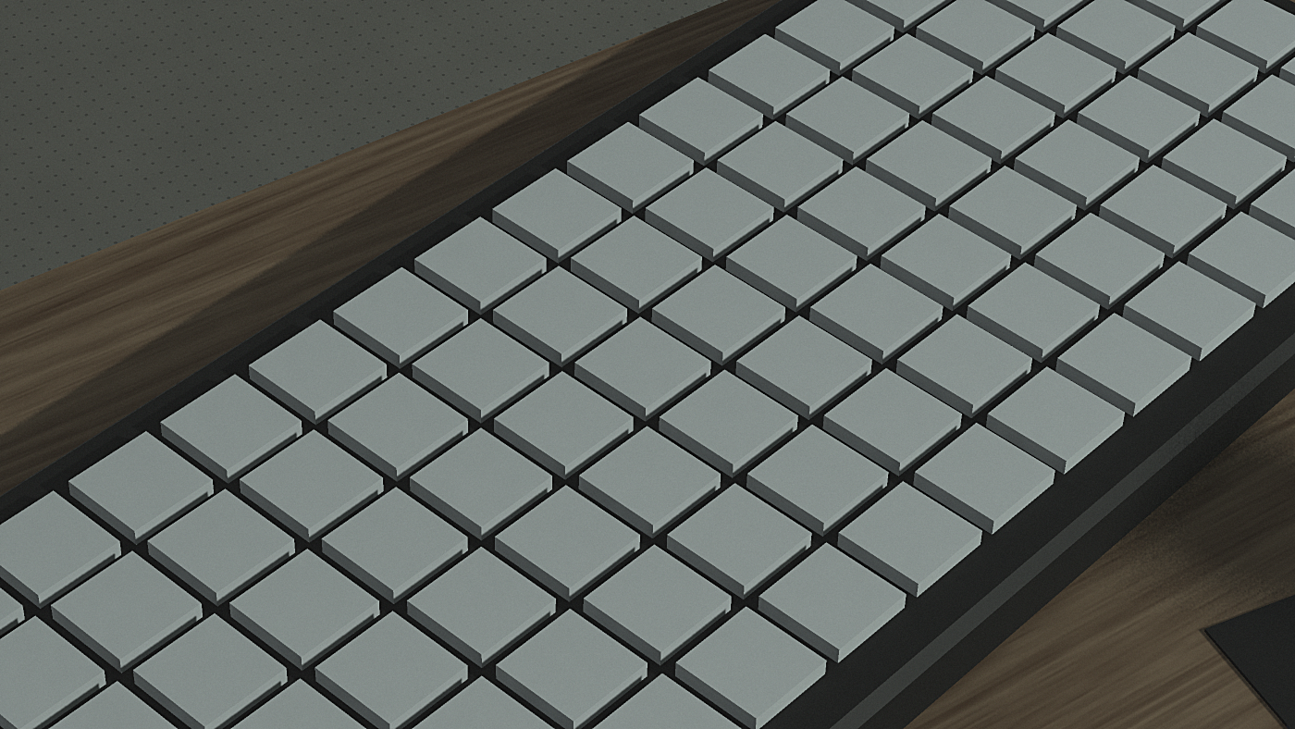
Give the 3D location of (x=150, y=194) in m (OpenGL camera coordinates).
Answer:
(-0.271, 0.093, -1.666)

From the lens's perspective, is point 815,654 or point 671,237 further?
point 671,237

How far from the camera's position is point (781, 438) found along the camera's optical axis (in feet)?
1.630

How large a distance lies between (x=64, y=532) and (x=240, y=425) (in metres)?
0.035

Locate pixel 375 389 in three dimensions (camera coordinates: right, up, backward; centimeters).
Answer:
(-4.5, -0.4, -49.9)

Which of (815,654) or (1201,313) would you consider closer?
(815,654)

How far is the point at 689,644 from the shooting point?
46.3cm

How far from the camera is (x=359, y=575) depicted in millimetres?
471

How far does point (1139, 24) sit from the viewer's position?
0.581 meters

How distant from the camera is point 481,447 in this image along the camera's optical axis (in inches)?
19.29

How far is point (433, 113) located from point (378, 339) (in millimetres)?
1228

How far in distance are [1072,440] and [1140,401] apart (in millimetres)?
16

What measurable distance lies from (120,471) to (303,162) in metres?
1.218

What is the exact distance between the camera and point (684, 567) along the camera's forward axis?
0.471 meters

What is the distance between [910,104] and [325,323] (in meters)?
0.121

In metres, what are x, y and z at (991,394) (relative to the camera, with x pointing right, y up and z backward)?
(0.057, -0.005, -0.504)

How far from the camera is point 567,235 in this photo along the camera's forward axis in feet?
1.739

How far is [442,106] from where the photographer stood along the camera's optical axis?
1731 mm

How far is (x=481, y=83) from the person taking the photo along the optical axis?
5.736 feet

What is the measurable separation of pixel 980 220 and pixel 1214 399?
0.055m
